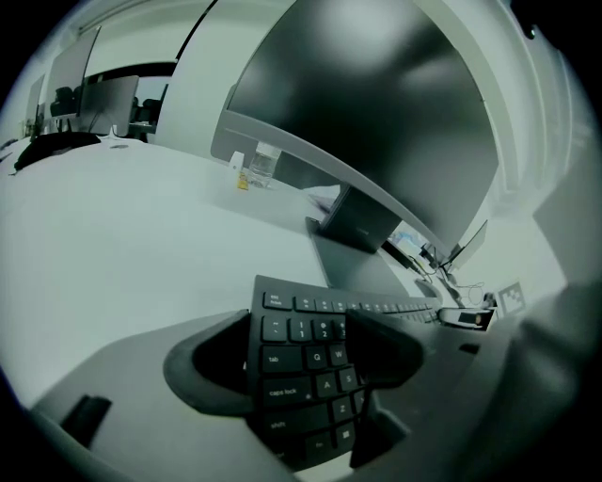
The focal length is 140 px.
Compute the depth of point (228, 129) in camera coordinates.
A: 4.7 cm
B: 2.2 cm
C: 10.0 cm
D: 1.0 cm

C

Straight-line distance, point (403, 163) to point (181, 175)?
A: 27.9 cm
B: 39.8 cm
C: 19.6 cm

B

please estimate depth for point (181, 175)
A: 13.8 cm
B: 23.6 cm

B

